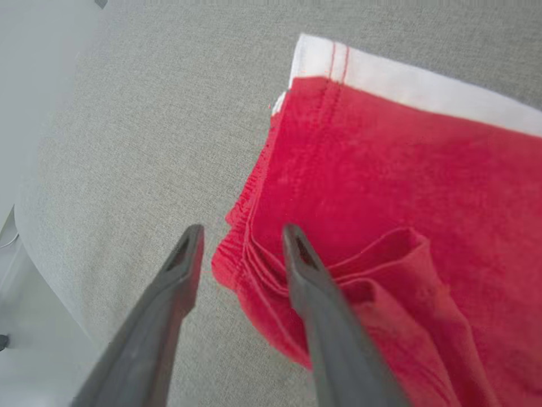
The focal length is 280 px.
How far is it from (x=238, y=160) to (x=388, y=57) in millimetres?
111

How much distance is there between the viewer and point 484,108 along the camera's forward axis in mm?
143

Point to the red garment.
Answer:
(398, 186)

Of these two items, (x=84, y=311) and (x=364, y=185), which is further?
(x=84, y=311)

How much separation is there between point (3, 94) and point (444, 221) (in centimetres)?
89.7

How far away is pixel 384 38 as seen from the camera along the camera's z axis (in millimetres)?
170

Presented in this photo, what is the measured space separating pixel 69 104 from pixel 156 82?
0.17 metres

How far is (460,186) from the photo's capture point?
0.13 m

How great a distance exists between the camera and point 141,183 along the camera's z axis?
0.24 meters

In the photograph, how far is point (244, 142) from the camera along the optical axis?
197 mm

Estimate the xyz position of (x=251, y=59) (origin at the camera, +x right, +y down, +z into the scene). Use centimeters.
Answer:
(-1.5, -10.9, 20.9)

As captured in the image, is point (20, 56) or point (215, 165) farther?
point (20, 56)

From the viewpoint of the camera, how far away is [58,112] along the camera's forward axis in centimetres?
34.5

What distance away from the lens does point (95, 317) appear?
9.29 inches

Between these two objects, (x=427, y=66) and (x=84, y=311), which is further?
(x=84, y=311)

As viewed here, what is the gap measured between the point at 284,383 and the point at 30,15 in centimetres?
90.2

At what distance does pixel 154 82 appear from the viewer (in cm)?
25.5

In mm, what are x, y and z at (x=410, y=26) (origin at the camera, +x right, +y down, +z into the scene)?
(82, -104, 166)
